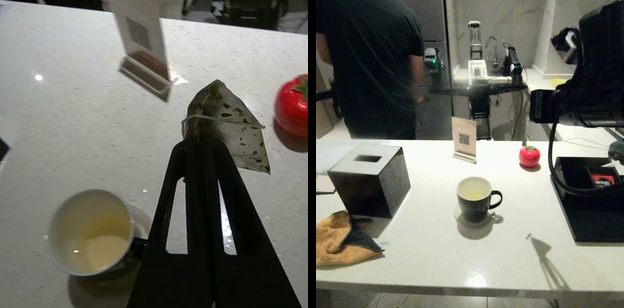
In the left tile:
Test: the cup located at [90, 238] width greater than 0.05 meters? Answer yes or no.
yes
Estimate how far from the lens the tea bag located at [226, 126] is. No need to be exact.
about 0.14 meters
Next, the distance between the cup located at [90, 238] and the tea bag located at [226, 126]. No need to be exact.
about 0.27 meters
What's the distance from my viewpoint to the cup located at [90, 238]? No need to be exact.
about 0.37 meters
